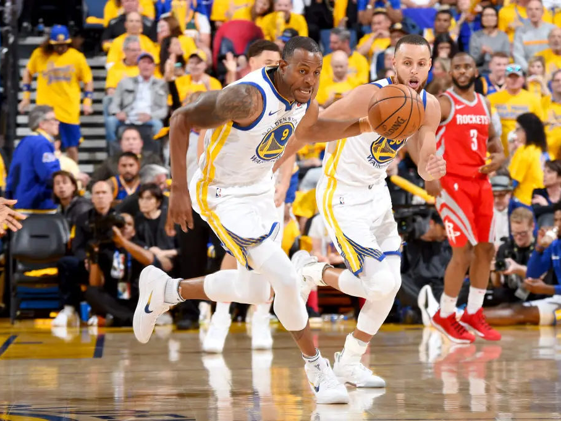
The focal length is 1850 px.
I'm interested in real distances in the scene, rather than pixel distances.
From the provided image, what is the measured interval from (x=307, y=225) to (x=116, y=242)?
267 cm

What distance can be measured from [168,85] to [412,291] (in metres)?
6.02

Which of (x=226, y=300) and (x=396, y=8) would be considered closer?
(x=226, y=300)

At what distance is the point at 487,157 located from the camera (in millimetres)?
17074

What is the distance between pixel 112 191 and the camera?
2080cm

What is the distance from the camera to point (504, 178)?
2126cm

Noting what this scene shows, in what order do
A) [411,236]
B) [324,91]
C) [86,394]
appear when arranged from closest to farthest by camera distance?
[86,394] → [411,236] → [324,91]

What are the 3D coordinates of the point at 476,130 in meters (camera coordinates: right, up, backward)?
(1.73, 0.71, -16.34)

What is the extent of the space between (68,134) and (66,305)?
5.18 m

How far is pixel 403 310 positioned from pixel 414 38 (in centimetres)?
836

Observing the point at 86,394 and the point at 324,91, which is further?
the point at 324,91

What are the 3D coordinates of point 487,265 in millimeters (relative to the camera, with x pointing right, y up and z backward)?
(1818, -484, -16261)

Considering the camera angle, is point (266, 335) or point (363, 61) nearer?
point (266, 335)

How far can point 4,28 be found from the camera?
22762 mm

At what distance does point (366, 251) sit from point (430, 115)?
0.99 metres

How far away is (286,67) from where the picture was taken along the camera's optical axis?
997 centimetres

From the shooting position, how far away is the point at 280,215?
49.2 ft

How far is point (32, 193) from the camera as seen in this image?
20.7 meters

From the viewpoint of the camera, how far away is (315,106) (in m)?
10.7

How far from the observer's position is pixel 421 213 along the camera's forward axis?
20275 millimetres

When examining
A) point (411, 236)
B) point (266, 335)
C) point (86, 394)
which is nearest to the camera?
point (86, 394)

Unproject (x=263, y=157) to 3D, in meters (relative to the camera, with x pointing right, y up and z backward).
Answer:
(-0.10, 0.30, -10.53)

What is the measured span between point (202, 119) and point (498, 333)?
7296 millimetres
